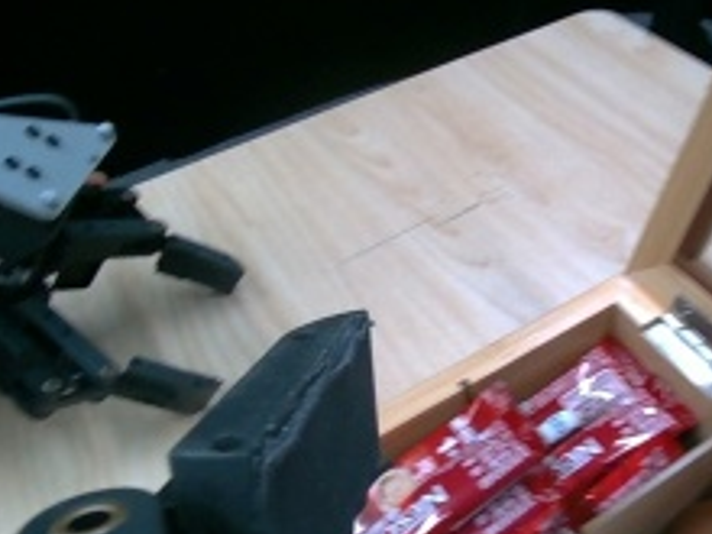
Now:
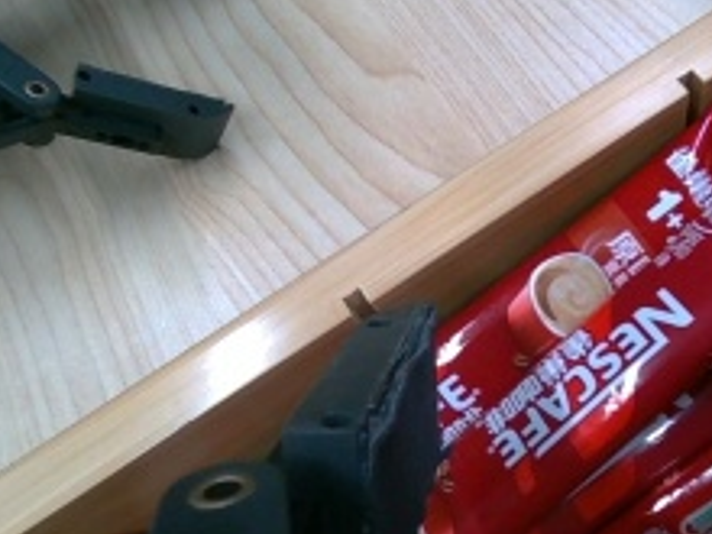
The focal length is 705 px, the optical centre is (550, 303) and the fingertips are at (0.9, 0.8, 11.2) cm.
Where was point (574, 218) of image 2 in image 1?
[403, 451]
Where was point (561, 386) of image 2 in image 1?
out of view
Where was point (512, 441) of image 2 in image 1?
out of view
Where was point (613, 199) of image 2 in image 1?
[423, 441]
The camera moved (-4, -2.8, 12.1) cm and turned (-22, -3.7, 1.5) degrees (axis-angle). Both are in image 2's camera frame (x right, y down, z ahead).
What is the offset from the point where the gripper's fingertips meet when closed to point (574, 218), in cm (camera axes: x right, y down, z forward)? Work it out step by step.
Match in image 1: (403, 451)
Lens distortion: small
Without the rotation = (403, 451) rotated by (22, 3.7, -1.5) degrees = (452, 180)
Disparity in x = 452 - 574 = -122 px
Pixels from centre = 452 - 550 = -98 px
Depth = (focal length × move right - pixels from centre × move ahead) / disparity = (705 × (-4) - (-98) × 12.1) / (-122) = (-2820 - (-1185.8)) / (-122) = -1634.2 / (-122) = 13.4 cm
Right of the camera = (x - centre x) × depth / focal length = (574 - 550) × 13.4 / 705 = 0.5 cm
Down from the camera = (y - centre y) × depth / focal length = (218 - 303) × 13.4 / 705 = -1.6 cm
Offset = (right, down, depth) - fingertips = (0.5, -1.6, 13.4) - (0.9, 0.8, 11.2) = (-0.4, -2.4, 2.2) cm
Would closing now pinch that exact spot? no
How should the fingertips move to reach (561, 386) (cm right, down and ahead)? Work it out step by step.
Match in image 1: out of view, so can't triangulate
Estimated depth ≈ 11.8 cm
Right of the camera = (x - centre x) × depth / focal length = (561 - 550) × 11.8 / 705 = 0.2 cm
Down from the camera = (y - centre y) × depth / focal length = (386 - 303) × 11.8 / 705 = 1.4 cm
Offset = (right, down, depth) - fingertips = (0.2, 1.4, 11.8) - (0.9, 0.8, 11.2) = (-0.7, 0.6, 0.6) cm
Would closing now pinch that exact spot? yes
